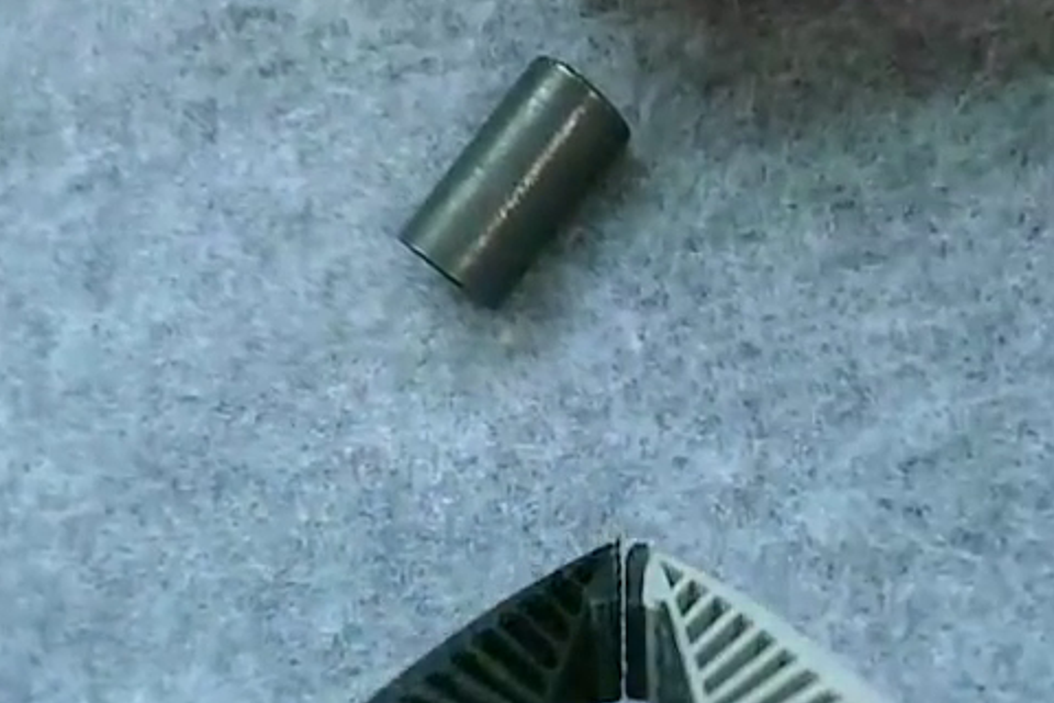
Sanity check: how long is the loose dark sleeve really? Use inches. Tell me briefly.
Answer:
1.3 inches, roughly.
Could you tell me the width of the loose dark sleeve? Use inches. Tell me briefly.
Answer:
The loose dark sleeve: about 0.7 inches.
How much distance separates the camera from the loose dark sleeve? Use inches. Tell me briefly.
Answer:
It's roughly 5.5 inches from the lens.
